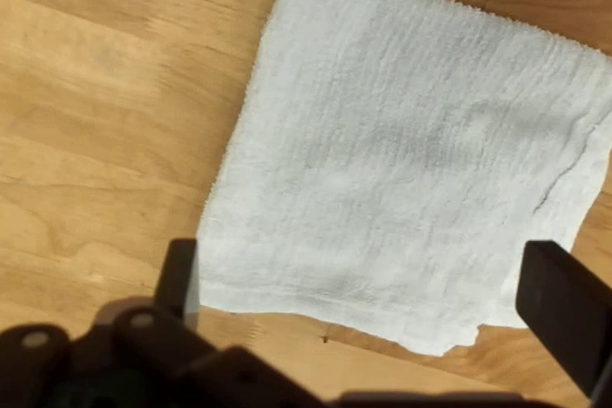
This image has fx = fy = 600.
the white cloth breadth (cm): 22.5
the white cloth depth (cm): 34.2
